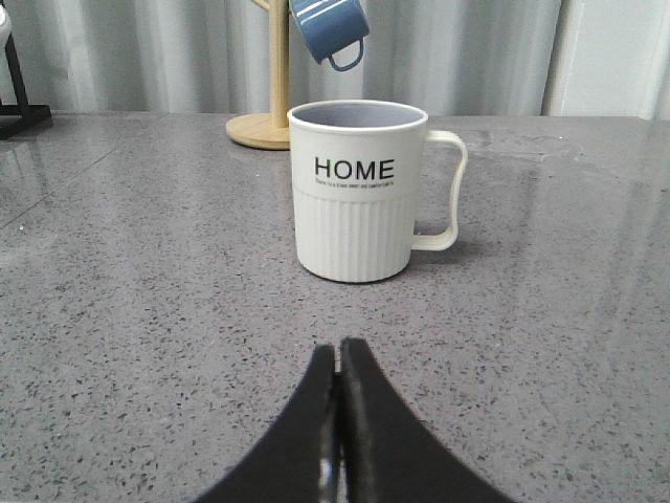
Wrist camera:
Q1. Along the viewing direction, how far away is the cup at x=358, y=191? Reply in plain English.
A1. It's 11.4 in away.

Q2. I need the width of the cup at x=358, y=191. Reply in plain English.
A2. Just about 4.0 in.

